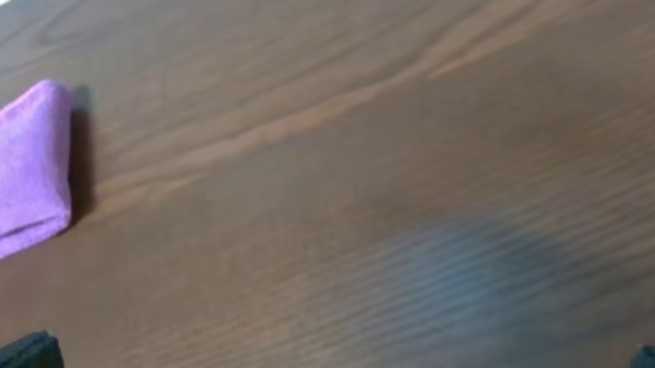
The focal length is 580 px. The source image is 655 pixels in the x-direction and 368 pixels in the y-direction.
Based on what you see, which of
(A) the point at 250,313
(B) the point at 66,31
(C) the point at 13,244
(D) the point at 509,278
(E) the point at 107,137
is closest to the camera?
(D) the point at 509,278

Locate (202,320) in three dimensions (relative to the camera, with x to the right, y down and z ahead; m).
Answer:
(-0.062, 0.067, 0.287)

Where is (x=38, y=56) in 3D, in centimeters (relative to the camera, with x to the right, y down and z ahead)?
(-25.0, -11.1, 50.1)

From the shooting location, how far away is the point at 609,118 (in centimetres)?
26.6

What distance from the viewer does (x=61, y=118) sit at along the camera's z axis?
39.5 cm

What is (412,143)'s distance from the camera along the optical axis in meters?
0.301

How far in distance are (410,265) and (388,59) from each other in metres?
0.136

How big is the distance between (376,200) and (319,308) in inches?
2.39

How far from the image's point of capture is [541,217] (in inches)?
9.90

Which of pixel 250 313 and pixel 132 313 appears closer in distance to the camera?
pixel 250 313

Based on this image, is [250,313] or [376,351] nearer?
[376,351]

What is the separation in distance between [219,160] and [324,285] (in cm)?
11.4

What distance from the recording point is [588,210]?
24.5cm

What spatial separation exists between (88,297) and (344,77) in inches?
7.60

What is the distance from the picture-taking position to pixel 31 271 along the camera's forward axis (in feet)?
1.158

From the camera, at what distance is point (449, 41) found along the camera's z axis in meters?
0.331

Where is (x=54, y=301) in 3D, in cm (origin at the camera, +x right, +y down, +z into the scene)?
(-15.5, 6.7, 33.1)

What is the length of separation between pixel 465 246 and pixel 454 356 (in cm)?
5.0

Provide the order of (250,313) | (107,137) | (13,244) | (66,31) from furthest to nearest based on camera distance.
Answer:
(66,31) → (107,137) → (13,244) → (250,313)

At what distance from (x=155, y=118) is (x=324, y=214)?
0.162 metres

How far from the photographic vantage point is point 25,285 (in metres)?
0.347

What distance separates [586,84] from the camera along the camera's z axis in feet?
0.920

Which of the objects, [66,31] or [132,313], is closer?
[132,313]
